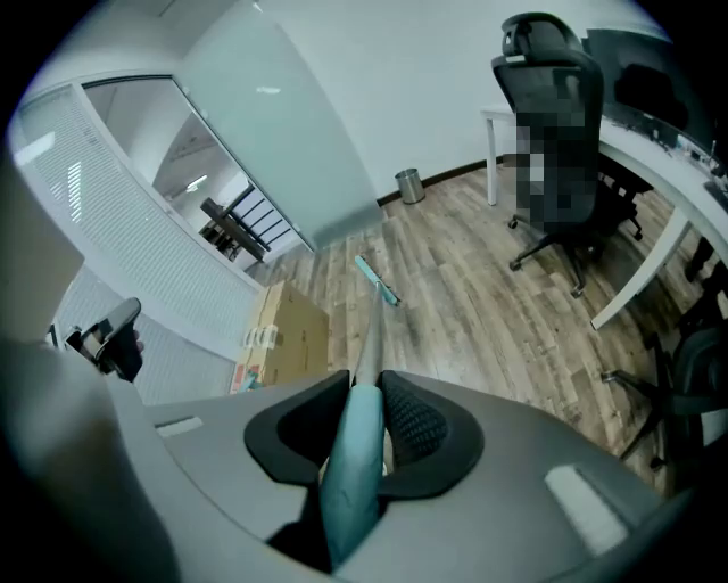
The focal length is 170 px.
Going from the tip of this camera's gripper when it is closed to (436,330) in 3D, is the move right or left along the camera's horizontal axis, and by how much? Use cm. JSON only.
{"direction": "right", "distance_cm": 36.2}

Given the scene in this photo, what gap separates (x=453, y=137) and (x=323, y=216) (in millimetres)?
1552

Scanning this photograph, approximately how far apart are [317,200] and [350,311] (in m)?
1.115

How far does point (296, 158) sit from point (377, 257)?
1.117m

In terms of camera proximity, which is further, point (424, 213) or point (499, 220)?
point (424, 213)

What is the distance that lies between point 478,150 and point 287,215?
2147 mm

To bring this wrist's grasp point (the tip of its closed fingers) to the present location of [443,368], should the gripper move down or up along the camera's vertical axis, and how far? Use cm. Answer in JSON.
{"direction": "down", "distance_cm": 33.4}

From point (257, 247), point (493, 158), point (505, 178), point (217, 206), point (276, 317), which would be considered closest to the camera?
point (276, 317)

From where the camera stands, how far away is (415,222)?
1443 millimetres

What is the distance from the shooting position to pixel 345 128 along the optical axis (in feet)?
3.807

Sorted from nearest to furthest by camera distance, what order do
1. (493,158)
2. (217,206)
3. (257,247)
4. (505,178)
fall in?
(493,158), (505,178), (217,206), (257,247)

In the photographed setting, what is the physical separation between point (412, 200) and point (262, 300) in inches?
63.16

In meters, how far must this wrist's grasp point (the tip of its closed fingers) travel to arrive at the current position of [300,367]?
0.841

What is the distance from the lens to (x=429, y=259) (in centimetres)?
114.5

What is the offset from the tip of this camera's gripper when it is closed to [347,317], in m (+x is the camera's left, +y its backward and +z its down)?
(0.140, -1.053, 0.155)

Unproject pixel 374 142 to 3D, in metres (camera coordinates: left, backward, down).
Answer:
(-0.054, -1.311, -1.332)

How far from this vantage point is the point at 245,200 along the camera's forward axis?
176.3 cm

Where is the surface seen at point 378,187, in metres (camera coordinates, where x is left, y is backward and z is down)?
(-0.098, -1.655, -1.048)

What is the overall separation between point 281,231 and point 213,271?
5.336 feet

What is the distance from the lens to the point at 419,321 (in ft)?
3.034

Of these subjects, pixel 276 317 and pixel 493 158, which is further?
pixel 493 158

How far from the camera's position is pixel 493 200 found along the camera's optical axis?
113.9cm

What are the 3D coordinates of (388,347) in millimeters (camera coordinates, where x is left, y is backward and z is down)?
(-108, -915, 338)

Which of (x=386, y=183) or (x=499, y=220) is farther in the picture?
(x=386, y=183)

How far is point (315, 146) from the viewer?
3.801 feet

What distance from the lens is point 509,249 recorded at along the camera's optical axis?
2.978ft

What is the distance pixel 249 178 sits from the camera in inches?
49.02
